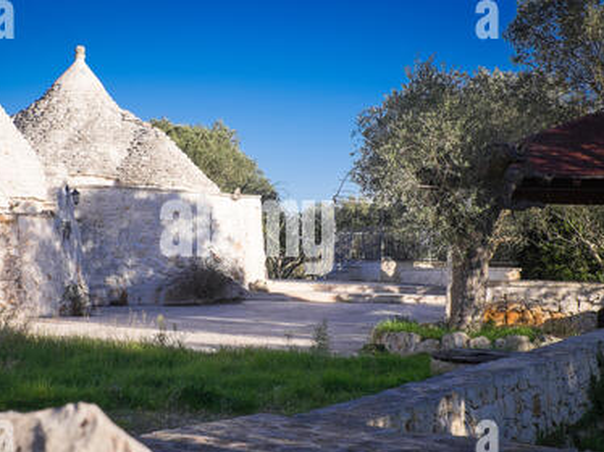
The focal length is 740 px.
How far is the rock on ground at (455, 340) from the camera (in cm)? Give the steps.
Edges: (441, 340), (470, 339)
Real size ≈ 39.8 cm
Size in pixels = √((470 − 441)² + (340 − 339)²) = 29 px
Depth = focal length × real size / size in pixels = 740 × 39.8 / 29 = 1015.6 cm
